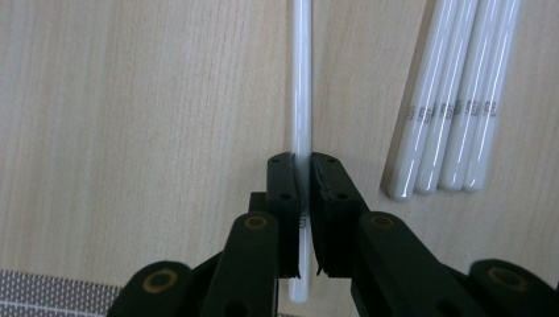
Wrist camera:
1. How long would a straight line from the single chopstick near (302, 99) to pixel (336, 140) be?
0.020 metres
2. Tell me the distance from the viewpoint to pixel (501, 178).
0.112 metres
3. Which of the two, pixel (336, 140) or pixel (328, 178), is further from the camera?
pixel (336, 140)
